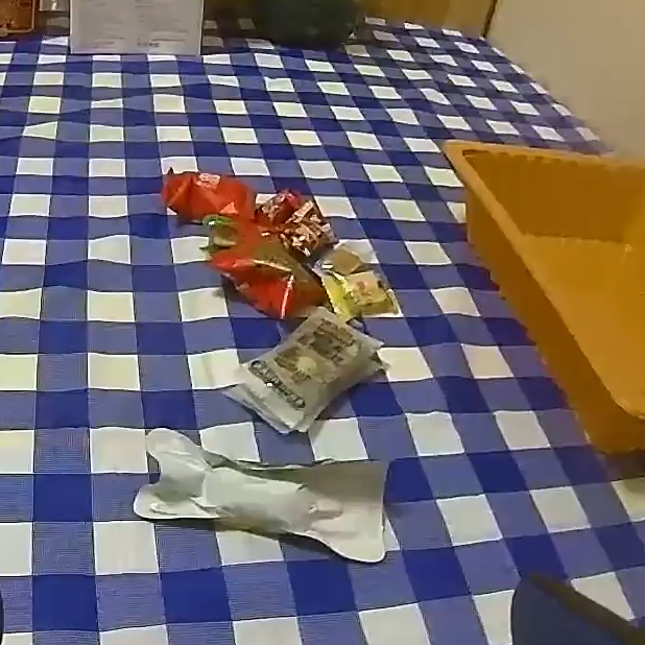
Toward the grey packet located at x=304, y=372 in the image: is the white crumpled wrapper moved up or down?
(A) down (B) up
B
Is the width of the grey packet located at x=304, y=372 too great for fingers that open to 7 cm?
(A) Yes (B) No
B
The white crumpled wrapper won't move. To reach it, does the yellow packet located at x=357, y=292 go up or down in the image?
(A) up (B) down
B
